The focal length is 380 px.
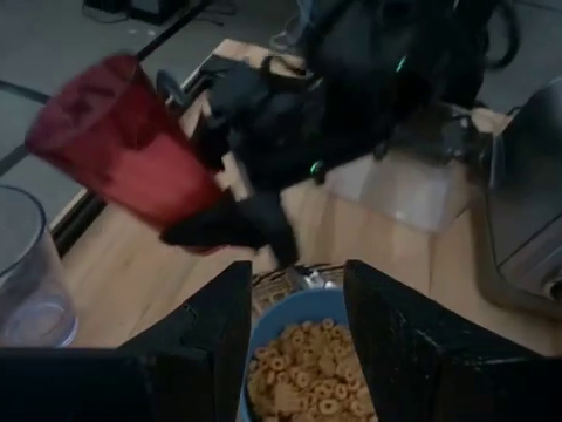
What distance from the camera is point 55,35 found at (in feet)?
7.691

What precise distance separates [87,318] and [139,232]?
0.360 ft

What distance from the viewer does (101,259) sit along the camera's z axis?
0.397 metres

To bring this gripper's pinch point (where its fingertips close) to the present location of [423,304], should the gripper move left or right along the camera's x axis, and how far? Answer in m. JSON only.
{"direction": "right", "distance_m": 0.022}

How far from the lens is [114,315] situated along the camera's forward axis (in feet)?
1.177

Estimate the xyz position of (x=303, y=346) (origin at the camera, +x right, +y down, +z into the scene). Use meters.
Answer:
(0.019, 0.112, 0.314)

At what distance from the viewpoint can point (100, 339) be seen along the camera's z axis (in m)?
0.341

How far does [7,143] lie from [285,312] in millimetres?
1878

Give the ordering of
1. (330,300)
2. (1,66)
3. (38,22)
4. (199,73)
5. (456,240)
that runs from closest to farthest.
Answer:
(330,300) < (456,240) < (199,73) < (1,66) < (38,22)

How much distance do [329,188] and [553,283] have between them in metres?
0.269

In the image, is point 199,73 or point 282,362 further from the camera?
point 199,73

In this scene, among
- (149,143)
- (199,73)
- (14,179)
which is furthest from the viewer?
(14,179)

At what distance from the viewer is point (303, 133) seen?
0.288 metres

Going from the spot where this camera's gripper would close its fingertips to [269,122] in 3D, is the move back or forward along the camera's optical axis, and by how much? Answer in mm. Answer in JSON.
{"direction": "forward", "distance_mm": 156}

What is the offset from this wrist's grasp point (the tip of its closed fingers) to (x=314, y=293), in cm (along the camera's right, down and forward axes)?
(2.1, 5.1, 21.7)

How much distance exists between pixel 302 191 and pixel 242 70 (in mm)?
258

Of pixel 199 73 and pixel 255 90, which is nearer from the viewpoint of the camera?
pixel 255 90

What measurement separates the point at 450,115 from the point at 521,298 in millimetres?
284

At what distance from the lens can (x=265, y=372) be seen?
0.293 metres

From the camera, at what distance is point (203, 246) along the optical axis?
304mm

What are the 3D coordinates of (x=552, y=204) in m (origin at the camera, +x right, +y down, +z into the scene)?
(0.263, -0.006, 0.373)

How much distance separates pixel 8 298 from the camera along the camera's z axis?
239mm

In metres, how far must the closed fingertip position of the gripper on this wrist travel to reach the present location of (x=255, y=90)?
0.183

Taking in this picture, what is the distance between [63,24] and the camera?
2461 millimetres

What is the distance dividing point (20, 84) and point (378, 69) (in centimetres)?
232.6

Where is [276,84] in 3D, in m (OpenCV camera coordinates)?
(-0.003, -0.086, 0.259)

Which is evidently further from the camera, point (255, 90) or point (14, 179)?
point (14, 179)
